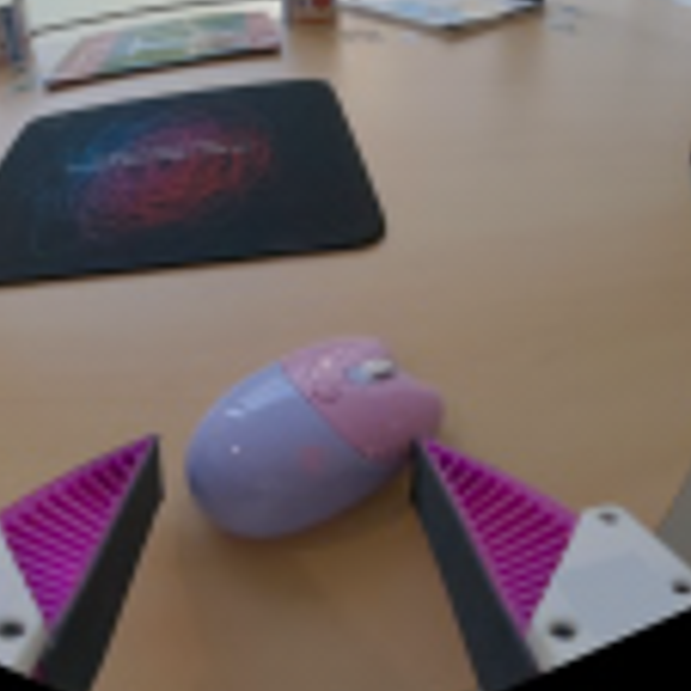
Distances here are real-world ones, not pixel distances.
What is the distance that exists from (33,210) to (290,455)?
0.281 metres

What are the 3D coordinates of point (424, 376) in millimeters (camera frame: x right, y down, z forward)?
(37, 15, 245)

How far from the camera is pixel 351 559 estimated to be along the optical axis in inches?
7.46

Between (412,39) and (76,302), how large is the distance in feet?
1.625

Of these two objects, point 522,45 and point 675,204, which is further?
point 522,45

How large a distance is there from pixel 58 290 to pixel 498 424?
24.6 cm

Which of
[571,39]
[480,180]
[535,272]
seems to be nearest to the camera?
[535,272]

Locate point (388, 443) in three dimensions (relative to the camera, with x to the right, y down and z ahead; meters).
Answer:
(0.016, 0.036, 0.192)

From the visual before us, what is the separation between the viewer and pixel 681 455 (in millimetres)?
210

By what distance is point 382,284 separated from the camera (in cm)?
28.4

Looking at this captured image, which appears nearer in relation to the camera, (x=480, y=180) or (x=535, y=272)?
(x=535, y=272)

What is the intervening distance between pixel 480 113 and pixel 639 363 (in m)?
0.275

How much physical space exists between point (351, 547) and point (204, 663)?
0.070 meters

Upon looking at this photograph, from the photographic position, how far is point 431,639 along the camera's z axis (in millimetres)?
168

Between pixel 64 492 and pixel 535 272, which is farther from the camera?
pixel 535 272

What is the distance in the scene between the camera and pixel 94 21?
161.5 centimetres

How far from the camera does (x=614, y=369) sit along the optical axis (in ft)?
0.800

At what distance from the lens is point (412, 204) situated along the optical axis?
331mm

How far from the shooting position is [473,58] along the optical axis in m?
0.515

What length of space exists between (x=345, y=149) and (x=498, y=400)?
0.749ft

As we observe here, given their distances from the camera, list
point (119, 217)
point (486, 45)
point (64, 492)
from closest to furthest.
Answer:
1. point (64, 492)
2. point (119, 217)
3. point (486, 45)

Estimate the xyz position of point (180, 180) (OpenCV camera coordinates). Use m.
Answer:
(-0.114, -0.113, 0.347)

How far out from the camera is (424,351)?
0.255 m
